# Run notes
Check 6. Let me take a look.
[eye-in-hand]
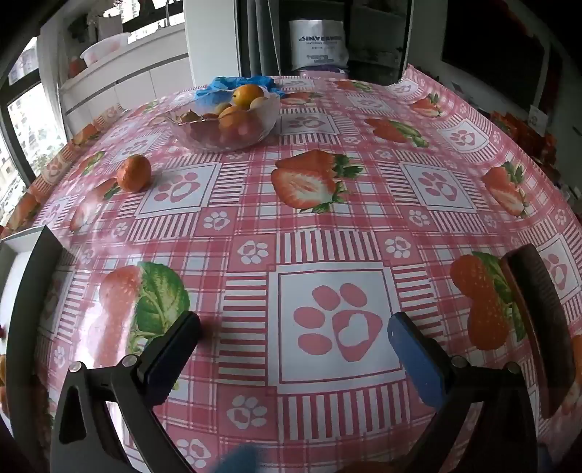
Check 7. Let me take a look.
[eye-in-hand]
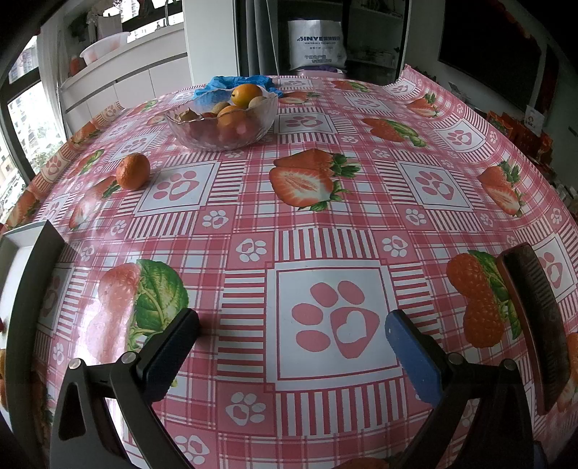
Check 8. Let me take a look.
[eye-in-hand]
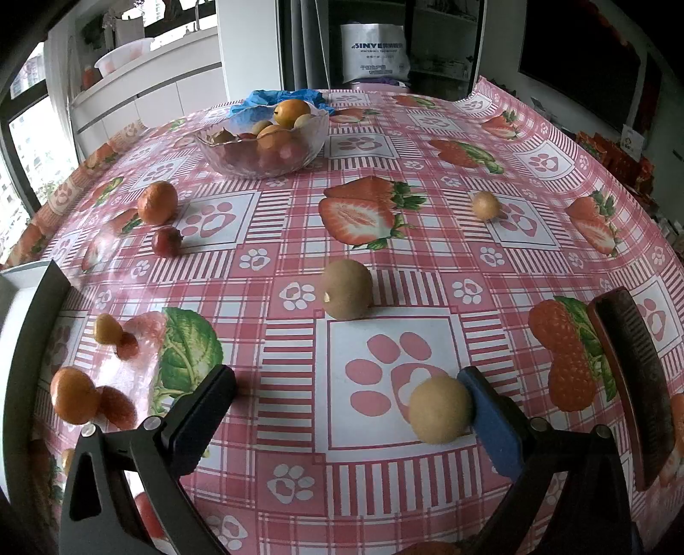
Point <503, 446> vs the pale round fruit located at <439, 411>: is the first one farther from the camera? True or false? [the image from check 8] false
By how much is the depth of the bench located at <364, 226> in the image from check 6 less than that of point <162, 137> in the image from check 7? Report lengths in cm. 10.3cm
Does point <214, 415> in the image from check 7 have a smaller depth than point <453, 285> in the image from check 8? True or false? true
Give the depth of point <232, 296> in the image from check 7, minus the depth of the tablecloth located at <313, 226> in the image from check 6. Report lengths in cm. -3.1cm
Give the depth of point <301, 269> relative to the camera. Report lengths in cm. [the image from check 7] about 13.4cm
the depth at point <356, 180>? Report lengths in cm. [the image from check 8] about 21.0cm
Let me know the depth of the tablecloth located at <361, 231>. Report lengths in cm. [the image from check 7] about 15.1cm
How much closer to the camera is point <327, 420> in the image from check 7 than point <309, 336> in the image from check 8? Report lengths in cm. 4.5cm
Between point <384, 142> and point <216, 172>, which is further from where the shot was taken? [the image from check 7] point <384, 142>
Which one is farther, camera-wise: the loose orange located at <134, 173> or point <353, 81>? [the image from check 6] point <353, 81>
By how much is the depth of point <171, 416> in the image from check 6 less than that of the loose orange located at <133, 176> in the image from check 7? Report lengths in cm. 8.8cm
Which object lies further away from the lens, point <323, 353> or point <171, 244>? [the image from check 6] point <171, 244>
